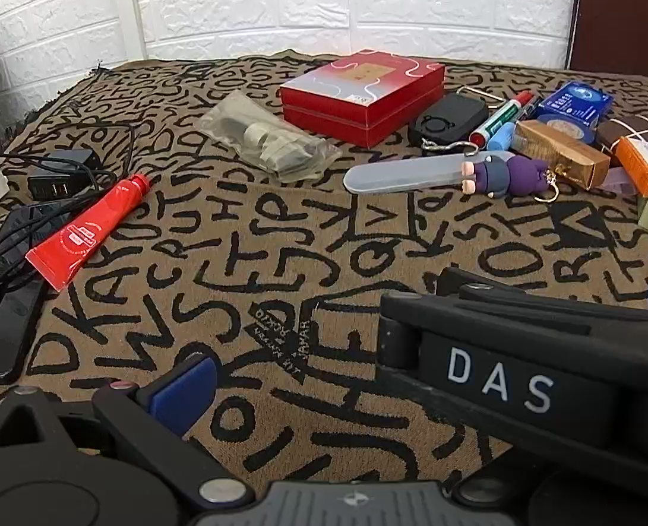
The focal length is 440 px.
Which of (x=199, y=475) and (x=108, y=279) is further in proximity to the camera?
(x=108, y=279)

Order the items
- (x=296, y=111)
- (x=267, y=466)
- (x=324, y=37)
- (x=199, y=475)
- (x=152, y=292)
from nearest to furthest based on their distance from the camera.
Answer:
1. (x=199, y=475)
2. (x=267, y=466)
3. (x=152, y=292)
4. (x=296, y=111)
5. (x=324, y=37)

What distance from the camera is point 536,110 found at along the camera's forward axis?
346mm

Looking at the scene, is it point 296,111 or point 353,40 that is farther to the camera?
point 353,40

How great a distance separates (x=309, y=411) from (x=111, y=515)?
0.437 ft

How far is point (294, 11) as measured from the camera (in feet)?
1.607

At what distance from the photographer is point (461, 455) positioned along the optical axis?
0.156m

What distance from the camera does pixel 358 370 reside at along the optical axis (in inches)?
7.40

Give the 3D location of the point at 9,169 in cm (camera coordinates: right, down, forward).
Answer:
(-31.1, -9.1, 34.9)

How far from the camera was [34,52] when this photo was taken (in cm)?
52.3

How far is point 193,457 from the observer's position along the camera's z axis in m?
0.069

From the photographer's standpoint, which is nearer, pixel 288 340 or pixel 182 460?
pixel 182 460

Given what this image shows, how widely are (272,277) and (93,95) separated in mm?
396

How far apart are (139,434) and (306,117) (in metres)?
0.312

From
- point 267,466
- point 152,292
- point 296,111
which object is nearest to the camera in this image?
point 267,466

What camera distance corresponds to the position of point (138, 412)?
0.277 feet

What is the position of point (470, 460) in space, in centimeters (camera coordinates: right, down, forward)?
(5.6, 7.8, 15.4)

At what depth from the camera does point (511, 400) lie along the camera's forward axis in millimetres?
66

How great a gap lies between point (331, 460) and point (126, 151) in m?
0.312

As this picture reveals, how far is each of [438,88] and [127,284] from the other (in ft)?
0.999

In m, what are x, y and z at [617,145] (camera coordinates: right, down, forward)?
(0.228, -0.093, 0.283)

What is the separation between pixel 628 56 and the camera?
44.3 cm

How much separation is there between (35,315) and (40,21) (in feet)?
1.785
